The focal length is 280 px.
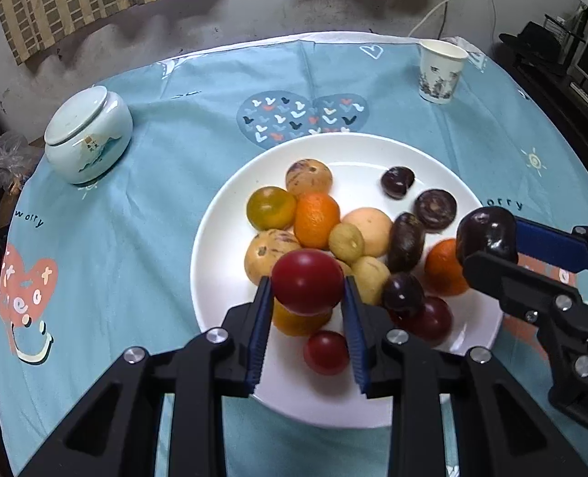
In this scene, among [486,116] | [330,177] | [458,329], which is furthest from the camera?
[486,116]

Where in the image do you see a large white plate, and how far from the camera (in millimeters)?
(224,238), 227 millimeters

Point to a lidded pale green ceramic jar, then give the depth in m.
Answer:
(88,135), 0.244 m

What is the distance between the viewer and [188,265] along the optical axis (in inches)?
9.23

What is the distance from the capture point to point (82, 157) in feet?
0.82

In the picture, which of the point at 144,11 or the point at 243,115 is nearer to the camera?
the point at 243,115

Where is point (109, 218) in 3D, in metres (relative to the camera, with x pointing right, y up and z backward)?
(-0.206, 0.018, -0.263)

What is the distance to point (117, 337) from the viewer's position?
0.673 ft

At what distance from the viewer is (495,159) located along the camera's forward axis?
0.27 m

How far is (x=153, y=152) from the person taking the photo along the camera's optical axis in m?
0.30

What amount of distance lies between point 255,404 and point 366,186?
0.21m

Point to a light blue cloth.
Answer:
(133, 242)

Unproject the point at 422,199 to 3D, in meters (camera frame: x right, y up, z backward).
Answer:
(0.114, 0.033, -0.228)

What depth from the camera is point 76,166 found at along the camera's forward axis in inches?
9.99

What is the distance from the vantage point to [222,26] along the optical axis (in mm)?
718

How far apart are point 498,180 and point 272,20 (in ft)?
2.87

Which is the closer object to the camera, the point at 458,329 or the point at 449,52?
the point at 458,329

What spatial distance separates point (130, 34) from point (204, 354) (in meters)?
1.07

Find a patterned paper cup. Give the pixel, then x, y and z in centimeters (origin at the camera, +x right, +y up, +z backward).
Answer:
[441,72], at (19.5, 21.7, -28.5)

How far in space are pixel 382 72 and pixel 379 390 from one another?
426mm

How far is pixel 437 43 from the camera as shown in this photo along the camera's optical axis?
28.5 centimetres

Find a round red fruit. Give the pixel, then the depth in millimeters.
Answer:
(307, 283), 110 millimeters
